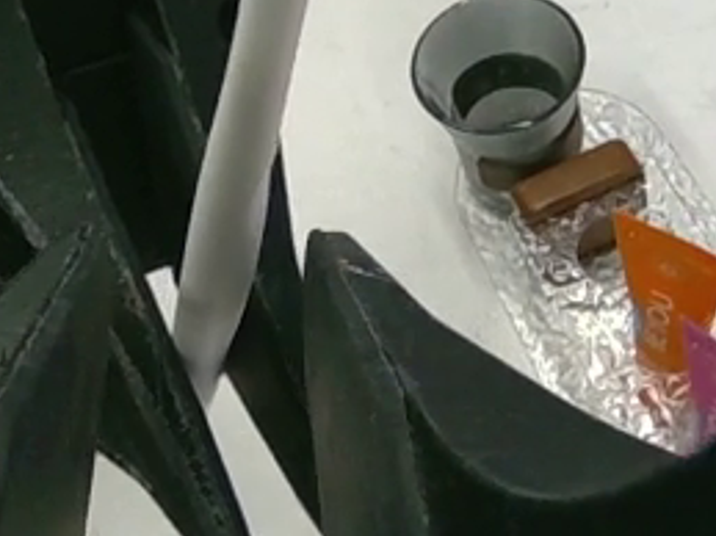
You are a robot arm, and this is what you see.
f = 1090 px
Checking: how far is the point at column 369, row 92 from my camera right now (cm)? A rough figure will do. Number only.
67
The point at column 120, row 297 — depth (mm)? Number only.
157
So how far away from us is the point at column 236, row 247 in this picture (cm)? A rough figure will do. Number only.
14
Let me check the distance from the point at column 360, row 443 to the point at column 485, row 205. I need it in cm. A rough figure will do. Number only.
53
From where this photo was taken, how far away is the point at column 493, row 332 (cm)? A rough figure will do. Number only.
59
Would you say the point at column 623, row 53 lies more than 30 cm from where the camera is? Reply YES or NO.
YES
